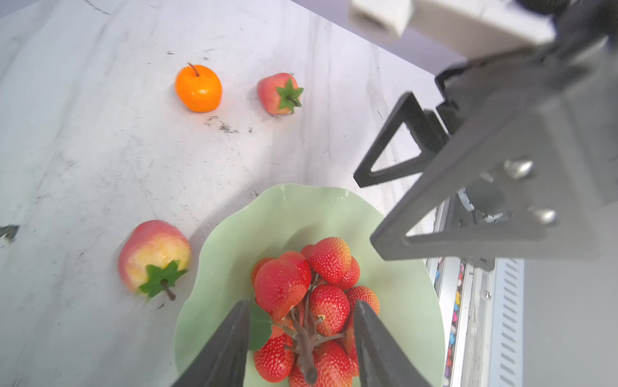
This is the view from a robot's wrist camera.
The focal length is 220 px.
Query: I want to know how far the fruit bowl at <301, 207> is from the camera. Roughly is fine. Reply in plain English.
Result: Looks like 237 millimeters.
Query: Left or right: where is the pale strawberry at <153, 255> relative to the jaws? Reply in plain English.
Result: Left, judging by the image.
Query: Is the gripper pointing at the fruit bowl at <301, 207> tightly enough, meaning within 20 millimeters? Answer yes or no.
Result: no
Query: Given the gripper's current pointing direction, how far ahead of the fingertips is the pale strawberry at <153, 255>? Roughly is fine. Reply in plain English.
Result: 89 millimeters or so.
